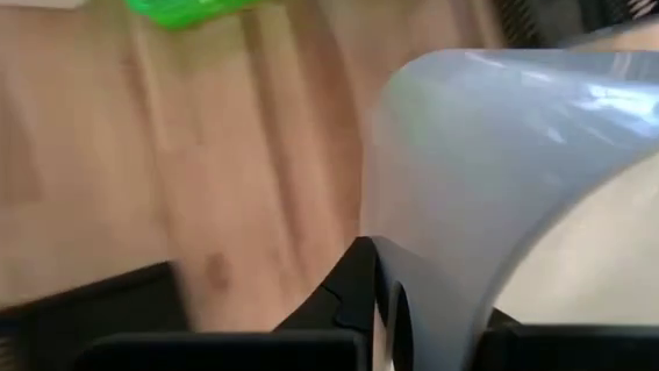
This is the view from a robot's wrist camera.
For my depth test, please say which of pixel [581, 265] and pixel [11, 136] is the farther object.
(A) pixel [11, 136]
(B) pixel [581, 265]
A
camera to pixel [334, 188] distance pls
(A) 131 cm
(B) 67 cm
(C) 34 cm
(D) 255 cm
C
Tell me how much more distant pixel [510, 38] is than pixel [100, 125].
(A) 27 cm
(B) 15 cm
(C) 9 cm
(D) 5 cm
D
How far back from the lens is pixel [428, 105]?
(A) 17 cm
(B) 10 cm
B
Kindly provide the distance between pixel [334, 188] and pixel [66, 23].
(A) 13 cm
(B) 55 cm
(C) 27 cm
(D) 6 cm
C
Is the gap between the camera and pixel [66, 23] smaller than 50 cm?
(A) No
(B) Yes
B
